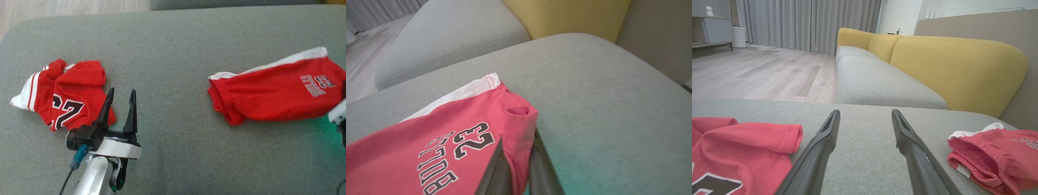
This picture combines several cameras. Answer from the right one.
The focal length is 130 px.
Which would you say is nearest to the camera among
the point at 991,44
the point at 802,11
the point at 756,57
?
the point at 991,44

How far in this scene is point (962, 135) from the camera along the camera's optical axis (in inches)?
8.72

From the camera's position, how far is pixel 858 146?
0.229 meters

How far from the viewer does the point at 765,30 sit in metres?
2.841

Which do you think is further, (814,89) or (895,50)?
(895,50)

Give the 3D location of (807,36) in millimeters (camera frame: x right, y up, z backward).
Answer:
(-1366, 1578, -3077)

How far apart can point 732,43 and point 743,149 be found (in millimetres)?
3190

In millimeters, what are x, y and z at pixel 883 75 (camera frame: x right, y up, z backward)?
(108, 163, -783)

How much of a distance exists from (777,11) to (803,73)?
7.186 ft

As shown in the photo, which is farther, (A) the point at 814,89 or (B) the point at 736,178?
(A) the point at 814,89

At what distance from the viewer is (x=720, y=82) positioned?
109.7cm

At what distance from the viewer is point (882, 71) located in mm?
905

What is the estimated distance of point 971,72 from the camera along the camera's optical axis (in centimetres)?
64.5

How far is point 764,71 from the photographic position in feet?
5.001

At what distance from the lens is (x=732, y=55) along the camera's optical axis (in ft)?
6.084

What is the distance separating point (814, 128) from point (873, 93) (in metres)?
0.377

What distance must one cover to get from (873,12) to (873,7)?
13.0 centimetres

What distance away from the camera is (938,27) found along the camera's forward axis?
4.293ft

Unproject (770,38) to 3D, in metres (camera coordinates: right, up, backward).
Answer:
(-2.168, 1.487, -2.938)

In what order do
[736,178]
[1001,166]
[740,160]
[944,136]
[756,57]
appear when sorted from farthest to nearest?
[756,57] > [944,136] > [1001,166] > [740,160] > [736,178]

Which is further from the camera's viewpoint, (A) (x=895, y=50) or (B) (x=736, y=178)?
(A) (x=895, y=50)

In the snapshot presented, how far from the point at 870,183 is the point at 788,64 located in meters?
2.208

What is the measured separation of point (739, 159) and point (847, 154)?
0.136 m
